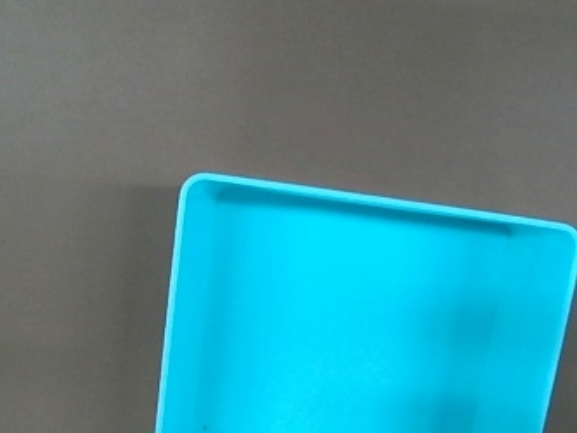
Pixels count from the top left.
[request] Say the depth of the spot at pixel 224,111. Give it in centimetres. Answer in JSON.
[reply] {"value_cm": 48.5}
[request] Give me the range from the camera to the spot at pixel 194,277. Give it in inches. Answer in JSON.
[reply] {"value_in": 16.9}
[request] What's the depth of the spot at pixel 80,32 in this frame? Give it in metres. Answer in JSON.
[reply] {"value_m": 0.483}
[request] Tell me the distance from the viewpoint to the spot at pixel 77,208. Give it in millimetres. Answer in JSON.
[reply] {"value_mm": 491}
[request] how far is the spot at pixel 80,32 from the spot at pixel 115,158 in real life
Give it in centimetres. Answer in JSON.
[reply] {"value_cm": 9.0}
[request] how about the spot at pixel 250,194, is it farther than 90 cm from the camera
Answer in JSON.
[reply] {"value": false}
